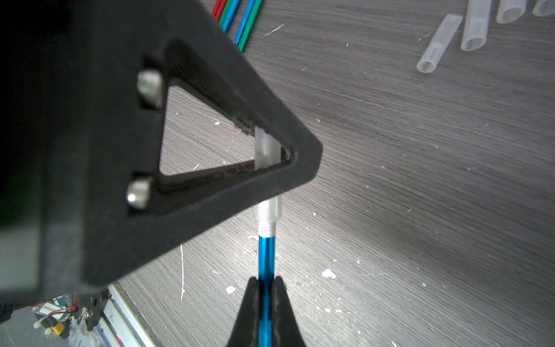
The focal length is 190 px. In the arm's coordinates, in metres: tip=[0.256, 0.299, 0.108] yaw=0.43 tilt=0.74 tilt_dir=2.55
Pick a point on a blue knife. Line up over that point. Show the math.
Blue knife: pixel (267, 255)
Spot straight below the gripper: (312, 249)
Gap right in the image ≈ 0.008 m (measured parallel to the ground, though from here the point appears left of the landing spot)
Gap up in the image ≈ 0.017 m (measured parallel to the ground, though from here the point appears below the landing spot)
Image right, in the arm's axes = (cos(yaw), sin(yaw)) = (cos(0.43), sin(0.43)) = (0.909, 0.417)
Image up, in the arm's axes = (-sin(yaw), cos(yaw)) = (-0.417, 0.909)
Move = gap right · image right + gap up · image up = 0.008 · (0.909, 0.417) + 0.017 · (-0.417, 0.909) = (0.000, 0.019) m
New position = tip + move = (0.256, 0.299) + (0.000, 0.019) = (0.256, 0.318) m
Distance to move = √(0.000² + 0.019²) = 0.019 m
Lined up before the move (within 0.02 m)? 0.019 < 0.02, so yes
